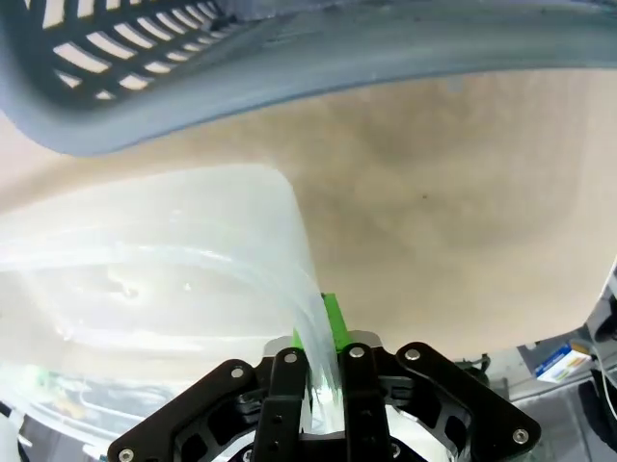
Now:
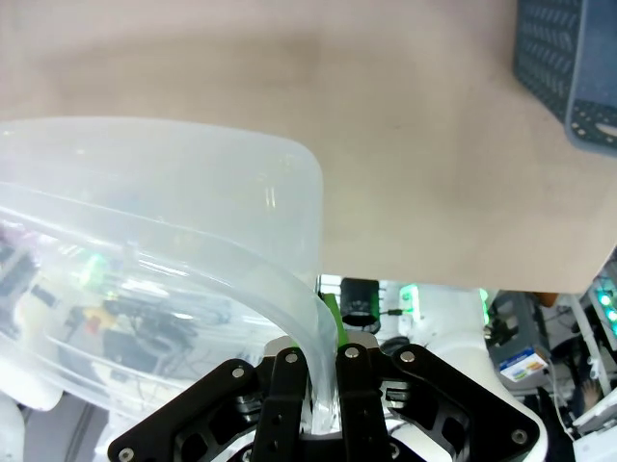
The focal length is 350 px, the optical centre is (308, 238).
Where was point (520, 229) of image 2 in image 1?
[406, 284]
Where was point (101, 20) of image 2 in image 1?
out of view
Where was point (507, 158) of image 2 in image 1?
[293, 174]
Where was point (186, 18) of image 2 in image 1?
out of view
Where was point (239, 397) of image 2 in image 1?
on the gripper
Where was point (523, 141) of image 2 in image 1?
[308, 127]
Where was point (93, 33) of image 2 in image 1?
out of view
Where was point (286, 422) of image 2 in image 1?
on the gripper
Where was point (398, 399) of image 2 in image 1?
on the gripper
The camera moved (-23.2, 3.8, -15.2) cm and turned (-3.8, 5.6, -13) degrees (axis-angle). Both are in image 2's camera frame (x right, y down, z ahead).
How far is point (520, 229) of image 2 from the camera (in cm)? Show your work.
Match in image 1: (406, 284)
Lens distortion: too large to triangulate
Estimated depth ≈ 38.8 cm
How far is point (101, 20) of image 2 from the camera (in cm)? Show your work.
Match in image 1: out of view, so can't triangulate
Estimated depth ≈ 26.9 cm
